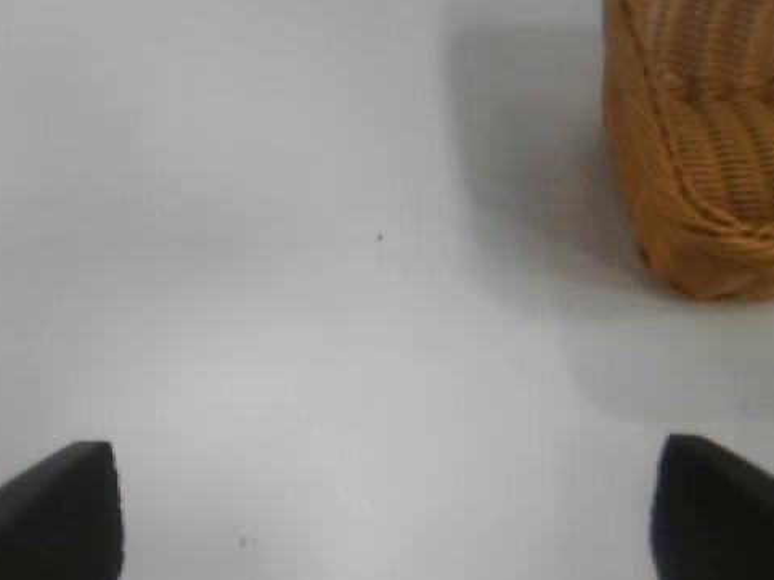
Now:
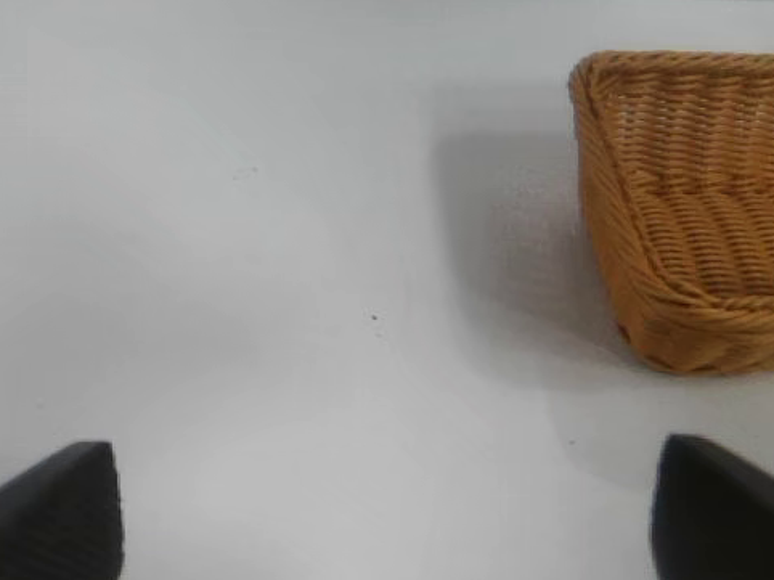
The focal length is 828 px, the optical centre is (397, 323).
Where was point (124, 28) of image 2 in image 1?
out of view
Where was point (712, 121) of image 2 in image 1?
[752, 17]
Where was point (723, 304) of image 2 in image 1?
[755, 233]
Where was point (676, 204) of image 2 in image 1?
[706, 112]
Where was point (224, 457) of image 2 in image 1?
[222, 384]
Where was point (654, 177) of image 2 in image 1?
[684, 80]
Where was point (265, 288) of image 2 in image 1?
[263, 200]
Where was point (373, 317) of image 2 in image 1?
[378, 233]
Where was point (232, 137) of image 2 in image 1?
[225, 28]
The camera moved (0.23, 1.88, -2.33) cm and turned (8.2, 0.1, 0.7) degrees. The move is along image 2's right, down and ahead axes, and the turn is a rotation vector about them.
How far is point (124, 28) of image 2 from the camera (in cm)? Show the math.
Same point in image 1: out of view, so can't triangulate
Depth ≈ 61.8 cm
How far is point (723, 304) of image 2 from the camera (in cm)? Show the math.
Same point in image 1: (755, 233)
Lens distortion: small
Without the rotation = (755, 233) rotated by (-8.2, -0.1, -0.7) degrees = (751, 348)
Disparity in y = 348 - 304 = 44 px
Pixels from centre = 348 - 323 = 25 px
Depth = (focal length · move down - pixels from centre · move ahead) / disparity = (828 · 1.88 - 25 · (-2.33)) / 44 = (1556.64 - (-58.25)) / 44 = 1614.89 / 44 = 36.7 cm
